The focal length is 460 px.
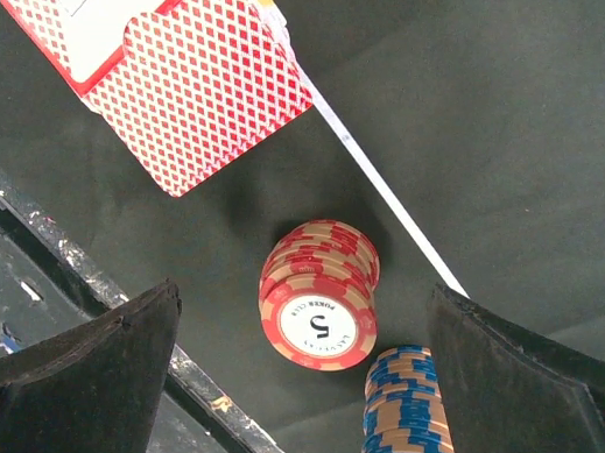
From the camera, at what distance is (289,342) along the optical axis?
16.0 centimetres

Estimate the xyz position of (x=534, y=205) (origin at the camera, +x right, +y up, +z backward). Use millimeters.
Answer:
(77, 7, -151)

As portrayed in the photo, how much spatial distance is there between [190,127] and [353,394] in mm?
142

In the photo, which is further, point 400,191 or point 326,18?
point 400,191

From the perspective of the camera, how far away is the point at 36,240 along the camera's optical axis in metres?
0.23

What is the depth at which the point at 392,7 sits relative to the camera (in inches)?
5.27

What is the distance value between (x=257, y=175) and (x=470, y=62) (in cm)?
8.1

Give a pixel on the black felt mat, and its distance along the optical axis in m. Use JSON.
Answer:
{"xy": [491, 89], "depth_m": 0.138}

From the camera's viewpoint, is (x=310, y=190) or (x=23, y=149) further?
(x=23, y=149)

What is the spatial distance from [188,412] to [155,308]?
0.16 metres

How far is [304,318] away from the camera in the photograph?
0.505 ft

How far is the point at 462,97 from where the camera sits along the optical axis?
0.14 meters

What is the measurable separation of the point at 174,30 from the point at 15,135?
100 millimetres

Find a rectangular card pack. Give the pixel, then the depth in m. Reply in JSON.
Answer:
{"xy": [164, 54], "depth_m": 0.135}

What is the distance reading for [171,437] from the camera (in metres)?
0.27

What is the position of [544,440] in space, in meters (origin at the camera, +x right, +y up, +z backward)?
(0.040, -0.036, -0.075)

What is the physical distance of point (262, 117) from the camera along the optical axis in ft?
0.46

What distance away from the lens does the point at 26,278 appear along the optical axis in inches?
9.21

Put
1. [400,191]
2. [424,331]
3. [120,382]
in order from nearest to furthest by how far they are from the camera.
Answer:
[120,382] → [400,191] → [424,331]
